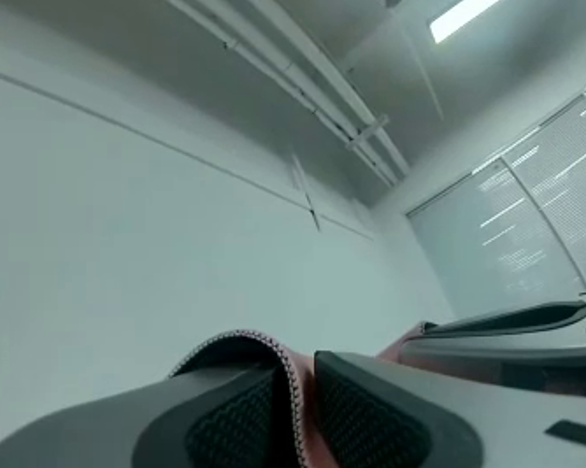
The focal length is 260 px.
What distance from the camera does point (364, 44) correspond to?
71.52 inches

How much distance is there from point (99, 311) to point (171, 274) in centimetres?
20.4

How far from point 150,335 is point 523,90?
3398 mm

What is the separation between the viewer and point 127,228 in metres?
0.595

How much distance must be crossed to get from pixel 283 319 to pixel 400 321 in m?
1.067

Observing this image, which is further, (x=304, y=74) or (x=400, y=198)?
(x=400, y=198)

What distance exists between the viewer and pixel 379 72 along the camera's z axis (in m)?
2.092

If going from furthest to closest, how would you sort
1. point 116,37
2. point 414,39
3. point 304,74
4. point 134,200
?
point 414,39 → point 304,74 → point 116,37 → point 134,200

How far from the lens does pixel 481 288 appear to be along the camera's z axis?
78.86 inches

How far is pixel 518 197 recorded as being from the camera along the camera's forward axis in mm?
1935

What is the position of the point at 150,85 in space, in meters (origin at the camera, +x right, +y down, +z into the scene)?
(-0.571, -0.594, 0.895)

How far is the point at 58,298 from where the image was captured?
0.400 m

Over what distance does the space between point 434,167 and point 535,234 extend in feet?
3.734

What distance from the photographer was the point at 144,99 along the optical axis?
0.840m

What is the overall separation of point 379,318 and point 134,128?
4.733 ft

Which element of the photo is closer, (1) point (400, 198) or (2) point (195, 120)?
(2) point (195, 120)

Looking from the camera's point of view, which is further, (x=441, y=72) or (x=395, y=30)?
(x=441, y=72)

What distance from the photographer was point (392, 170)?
2556 millimetres

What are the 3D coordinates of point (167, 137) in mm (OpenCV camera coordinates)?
(-438, -336, 841)

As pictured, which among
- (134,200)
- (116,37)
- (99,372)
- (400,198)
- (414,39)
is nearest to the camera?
(99,372)

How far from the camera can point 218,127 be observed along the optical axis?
1117 millimetres

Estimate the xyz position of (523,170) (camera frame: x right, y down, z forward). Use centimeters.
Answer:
(211.0, -57.1, 192.9)

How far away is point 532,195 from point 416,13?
6.041 ft
